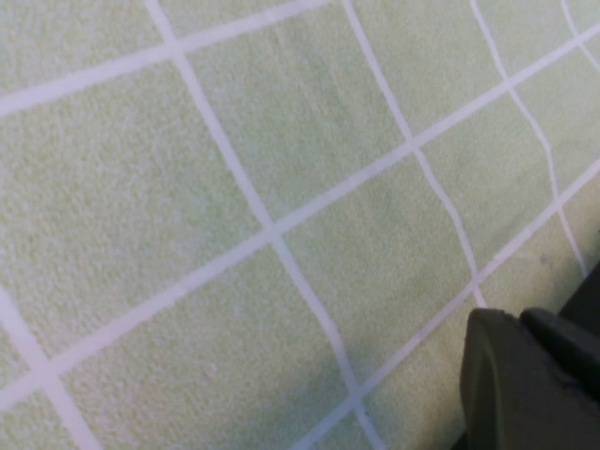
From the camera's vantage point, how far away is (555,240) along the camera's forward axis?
0.167 meters

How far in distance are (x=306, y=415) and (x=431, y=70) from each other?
9.1 centimetres

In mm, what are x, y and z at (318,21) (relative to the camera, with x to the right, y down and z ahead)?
(5, -47, 127)

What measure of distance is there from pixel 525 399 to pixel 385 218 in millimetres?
60

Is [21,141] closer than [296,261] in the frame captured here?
Yes

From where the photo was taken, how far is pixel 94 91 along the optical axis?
0.097 meters

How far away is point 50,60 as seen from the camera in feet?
0.306

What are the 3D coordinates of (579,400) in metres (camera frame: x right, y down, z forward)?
(0.038, 0.022, 0.076)

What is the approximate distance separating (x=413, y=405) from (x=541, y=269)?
6.2 centimetres

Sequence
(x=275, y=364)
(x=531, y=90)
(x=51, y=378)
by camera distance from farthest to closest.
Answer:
1. (x=531, y=90)
2. (x=275, y=364)
3. (x=51, y=378)

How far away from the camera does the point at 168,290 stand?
0.099 meters

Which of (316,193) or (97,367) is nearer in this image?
(97,367)

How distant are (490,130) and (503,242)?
0.031 metres

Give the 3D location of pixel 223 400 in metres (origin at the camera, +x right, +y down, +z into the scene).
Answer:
(-0.013, 0.030, 0.101)

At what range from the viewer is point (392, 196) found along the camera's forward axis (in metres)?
0.131

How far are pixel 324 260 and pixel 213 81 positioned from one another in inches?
1.66

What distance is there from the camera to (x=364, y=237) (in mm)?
124

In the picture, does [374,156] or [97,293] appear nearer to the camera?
[97,293]

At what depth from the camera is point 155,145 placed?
10.1 centimetres

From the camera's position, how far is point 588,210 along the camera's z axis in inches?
7.05

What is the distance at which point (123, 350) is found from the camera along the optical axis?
3.66 inches

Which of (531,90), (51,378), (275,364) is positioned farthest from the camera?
(531,90)
